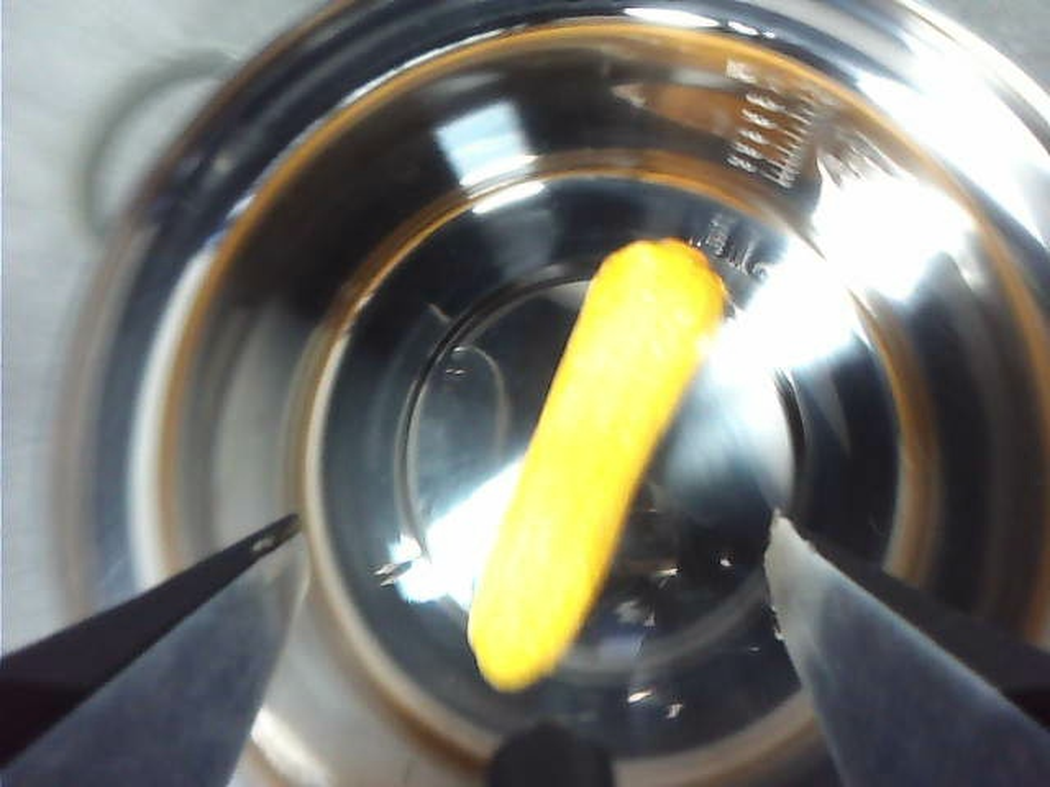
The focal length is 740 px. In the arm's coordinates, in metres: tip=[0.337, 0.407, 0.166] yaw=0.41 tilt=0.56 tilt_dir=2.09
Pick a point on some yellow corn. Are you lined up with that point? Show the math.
Yellow corn: pixel (594, 450)
Spot straight below the gripper: (552, 533)
Error right in the picture ≈ 0.012 m
Error up in the picture ≈ 0.022 m
Picture right, in the arm's axes = (cos(yaw), sin(yaw)) = (cos(0.41), sin(0.41)) = (0.917, 0.399)
Picture up, in the arm's axes = (-sin(yaw), cos(yaw)) = (-0.399, 0.917)
Move = error right × picture right + error up × picture up = 0.012 × (0.917, 0.399) + 0.022 × (-0.399, 0.917) = (0.002, 0.025) m
Target = tip + move = (0.337, 0.407) + (0.002, 0.025) = (0.339, 0.432) m
Distance to move = √(0.002² + 0.025²) = 0.025 m
Lined up (within 0.02 m)? 0.025 ≥ 0.02, so no
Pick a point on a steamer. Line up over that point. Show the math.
Steamer: pixel (196, 330)
Spot straight below the gripper: (552, 533)
Error right in the picture ≈ -0.089 m
Error up in the picture ≈ 0.049 m
Picture right, in the arm's axes = (cos(yaw), sin(yaw)) = (cos(0.41), sin(0.41)) = (0.917, 0.399)
Picture up, in the arm's axes = (-sin(yaw), cos(yaw)) = (-0.399, 0.917)
Move = error right × picture right + error up × picture up = -0.089 × (0.917, 0.399) + 0.049 × (-0.399, 0.917) = (-0.101, 0.009) m
Target = tip + move = (0.337, 0.407) + (-0.101, 0.009) = (0.236, 0.416) m
Distance to move = √((-0.101)² + 0.009²) = 0.101 m
Lined up before moving (within 0.02 m)? 0.101 ≥ 0.02, so no
